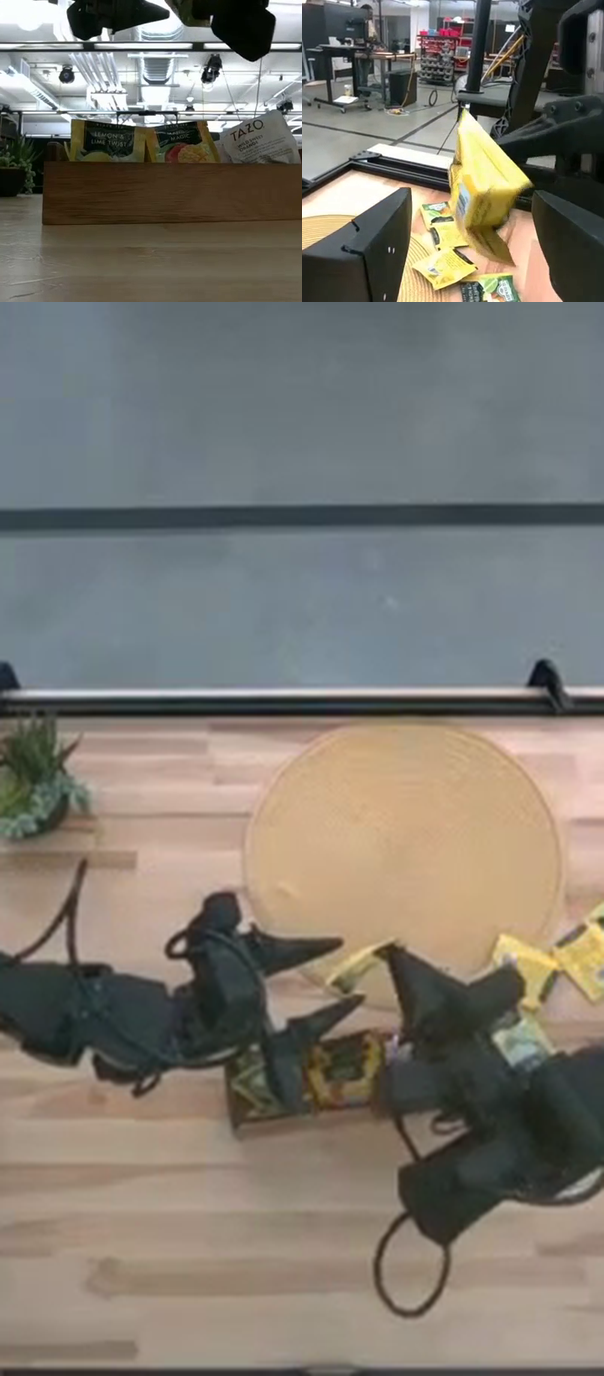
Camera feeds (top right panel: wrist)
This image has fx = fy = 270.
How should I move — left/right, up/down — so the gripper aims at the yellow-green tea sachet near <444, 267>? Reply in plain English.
It needs 1 inch to the left and 9 inches down.
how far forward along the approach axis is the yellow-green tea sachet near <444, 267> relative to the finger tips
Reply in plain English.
That'd be 8 inches.
